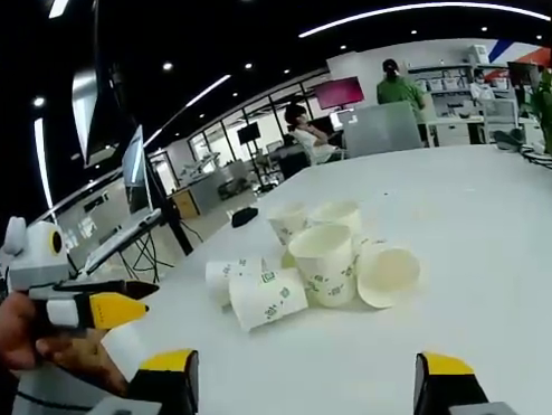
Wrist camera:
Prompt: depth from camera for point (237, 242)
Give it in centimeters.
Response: Approximately 58.8 centimeters.

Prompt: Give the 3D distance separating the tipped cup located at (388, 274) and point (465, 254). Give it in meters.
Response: About 0.142 meters apart.

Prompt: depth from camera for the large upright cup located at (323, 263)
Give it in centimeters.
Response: 23.4 centimeters from the camera.

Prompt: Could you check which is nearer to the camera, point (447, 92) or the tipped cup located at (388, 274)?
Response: The tipped cup located at (388, 274) is closer to the camera.

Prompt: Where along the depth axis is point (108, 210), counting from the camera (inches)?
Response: The camera is 194.4 inches from point (108, 210).

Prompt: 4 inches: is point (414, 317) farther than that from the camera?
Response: yep

